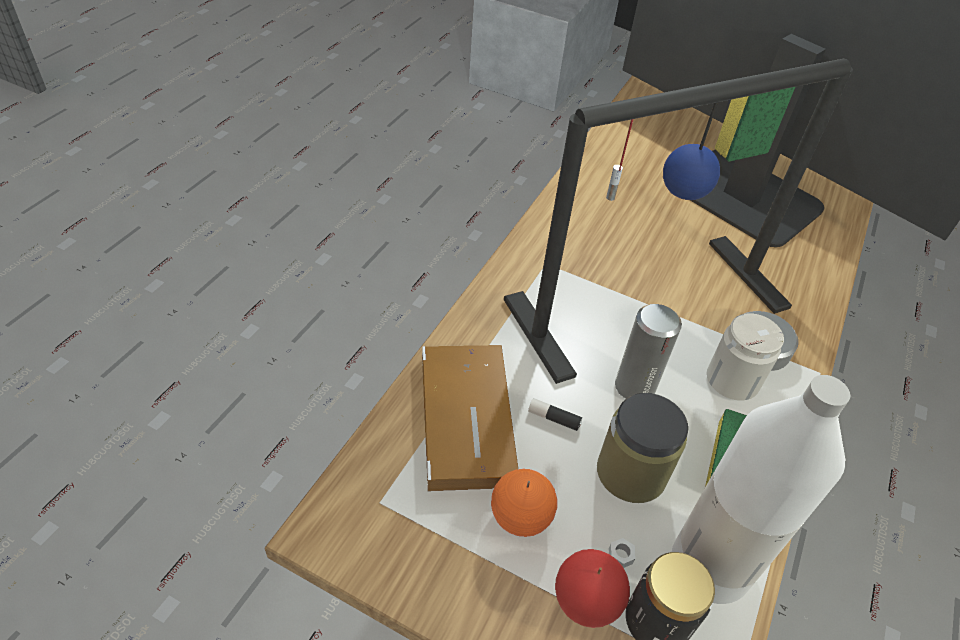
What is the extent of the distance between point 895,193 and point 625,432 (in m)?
0.607

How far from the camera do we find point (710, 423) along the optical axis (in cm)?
93.5

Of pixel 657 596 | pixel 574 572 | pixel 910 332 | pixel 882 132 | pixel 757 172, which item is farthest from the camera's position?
pixel 910 332

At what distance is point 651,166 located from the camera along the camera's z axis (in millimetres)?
1304

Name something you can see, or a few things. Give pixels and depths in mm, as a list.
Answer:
- monitor [871,122]: 1046 mm
- can [648,350]: 872 mm

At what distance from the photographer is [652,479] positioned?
80.7 centimetres

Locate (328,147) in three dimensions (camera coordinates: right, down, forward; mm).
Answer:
(-561, -639, 2758)

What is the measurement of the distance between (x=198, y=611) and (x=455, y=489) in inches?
40.87

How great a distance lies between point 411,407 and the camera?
92.2 centimetres

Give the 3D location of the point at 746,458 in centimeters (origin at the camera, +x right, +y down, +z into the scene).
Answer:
(22.5, 11.7, 62.9)

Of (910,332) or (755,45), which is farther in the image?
(910,332)

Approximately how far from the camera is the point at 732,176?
122.5 centimetres

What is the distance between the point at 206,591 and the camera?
5.327ft

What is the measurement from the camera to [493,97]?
3.071m

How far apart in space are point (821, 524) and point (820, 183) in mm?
947

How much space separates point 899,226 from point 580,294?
83.37 inches

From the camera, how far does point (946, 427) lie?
2.069m

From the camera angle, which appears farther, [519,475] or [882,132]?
[882,132]
